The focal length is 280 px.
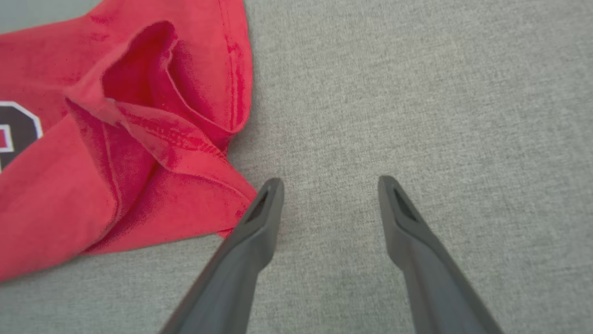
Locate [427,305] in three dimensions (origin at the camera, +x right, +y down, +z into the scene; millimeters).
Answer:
(31, 33, 63)

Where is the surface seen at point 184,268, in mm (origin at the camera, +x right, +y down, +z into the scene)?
(-58, 53, 150)

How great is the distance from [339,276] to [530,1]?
175 mm

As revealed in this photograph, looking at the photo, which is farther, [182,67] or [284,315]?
[182,67]

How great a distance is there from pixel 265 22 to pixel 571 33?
0.564 ft

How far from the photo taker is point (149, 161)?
146mm

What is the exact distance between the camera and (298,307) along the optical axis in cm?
12.7

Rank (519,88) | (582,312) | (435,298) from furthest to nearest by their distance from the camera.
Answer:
(519,88) > (582,312) > (435,298)

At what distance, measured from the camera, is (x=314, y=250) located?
131mm

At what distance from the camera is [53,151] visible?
0.16m

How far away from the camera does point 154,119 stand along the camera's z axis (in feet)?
0.41

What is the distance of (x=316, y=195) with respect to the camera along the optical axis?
138 mm

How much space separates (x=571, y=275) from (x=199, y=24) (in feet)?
0.77

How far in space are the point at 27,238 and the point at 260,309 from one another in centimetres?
13.2

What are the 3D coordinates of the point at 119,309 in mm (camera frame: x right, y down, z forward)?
(-95, 77, 156)

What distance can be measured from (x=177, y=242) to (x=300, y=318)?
7.8 centimetres

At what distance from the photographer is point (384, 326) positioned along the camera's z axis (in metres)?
0.11

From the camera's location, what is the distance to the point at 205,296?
6.7 cm

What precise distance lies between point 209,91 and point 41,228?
0.378ft

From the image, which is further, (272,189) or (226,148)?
(226,148)

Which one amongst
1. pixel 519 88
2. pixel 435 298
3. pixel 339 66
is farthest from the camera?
pixel 339 66

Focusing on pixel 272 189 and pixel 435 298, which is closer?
pixel 435 298

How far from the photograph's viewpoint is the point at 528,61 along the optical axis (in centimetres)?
12.2
